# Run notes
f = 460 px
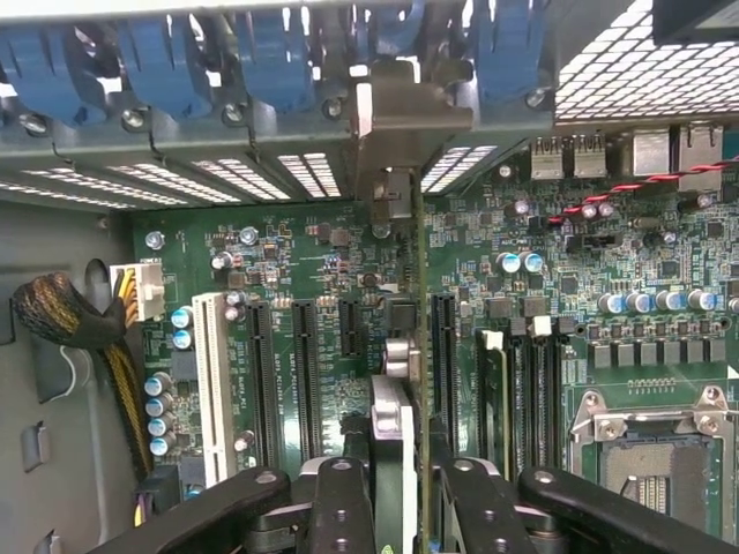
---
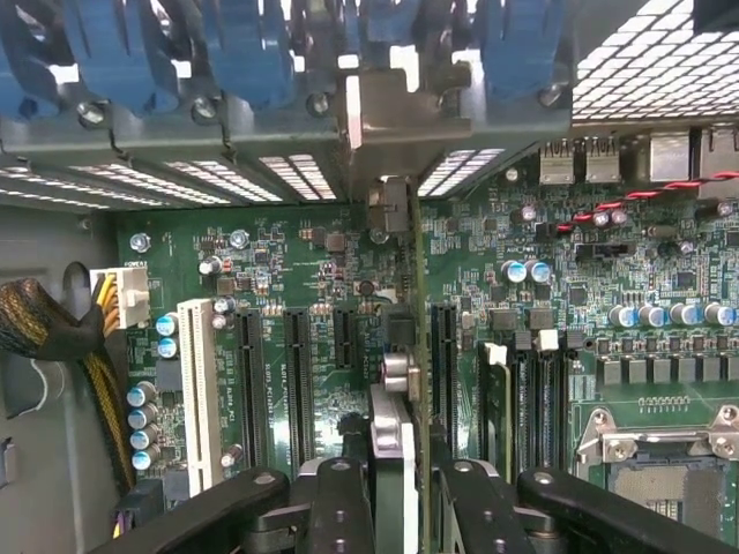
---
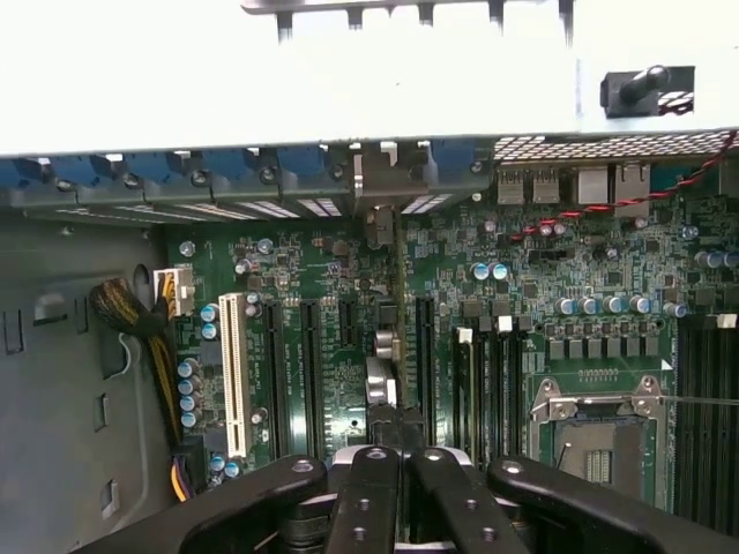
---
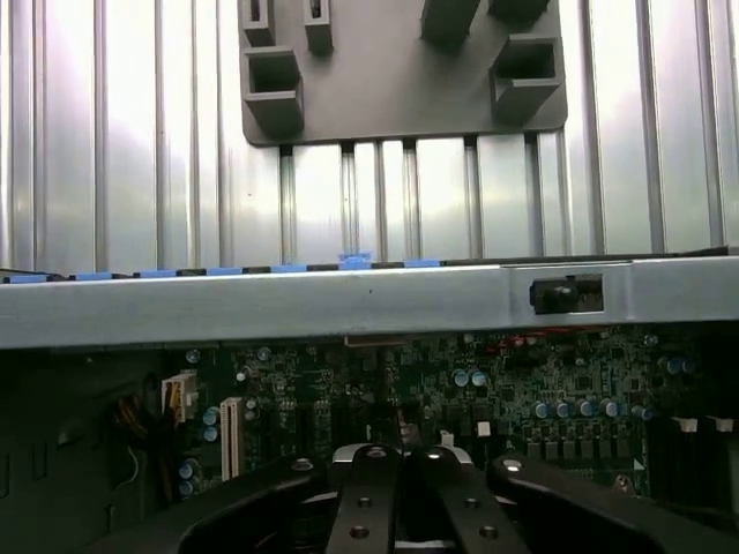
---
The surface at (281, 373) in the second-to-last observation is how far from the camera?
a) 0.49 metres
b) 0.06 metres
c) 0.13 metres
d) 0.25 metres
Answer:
d) 0.25 metres
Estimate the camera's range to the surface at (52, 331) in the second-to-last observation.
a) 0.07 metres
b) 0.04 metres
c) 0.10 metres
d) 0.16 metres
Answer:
d) 0.16 metres
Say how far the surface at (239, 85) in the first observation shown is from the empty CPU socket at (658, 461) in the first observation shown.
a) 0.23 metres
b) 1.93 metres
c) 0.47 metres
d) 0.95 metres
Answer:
a) 0.23 metres
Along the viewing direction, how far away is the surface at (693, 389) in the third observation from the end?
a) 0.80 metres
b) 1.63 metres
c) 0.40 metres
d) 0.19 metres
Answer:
d) 0.19 metres
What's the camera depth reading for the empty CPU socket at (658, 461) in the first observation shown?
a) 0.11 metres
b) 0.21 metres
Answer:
b) 0.21 metres
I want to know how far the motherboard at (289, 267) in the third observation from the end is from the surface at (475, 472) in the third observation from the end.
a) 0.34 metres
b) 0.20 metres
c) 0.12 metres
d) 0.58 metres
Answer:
c) 0.12 metres
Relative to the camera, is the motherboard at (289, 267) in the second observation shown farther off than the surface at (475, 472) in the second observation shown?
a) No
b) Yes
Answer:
b) Yes
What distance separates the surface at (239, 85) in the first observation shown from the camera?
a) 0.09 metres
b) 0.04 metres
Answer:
a) 0.09 metres
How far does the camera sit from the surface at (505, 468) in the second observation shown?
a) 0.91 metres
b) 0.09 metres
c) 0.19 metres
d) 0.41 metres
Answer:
c) 0.19 metres
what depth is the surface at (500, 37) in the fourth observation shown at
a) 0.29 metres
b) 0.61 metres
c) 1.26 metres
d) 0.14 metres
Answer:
a) 0.29 metres
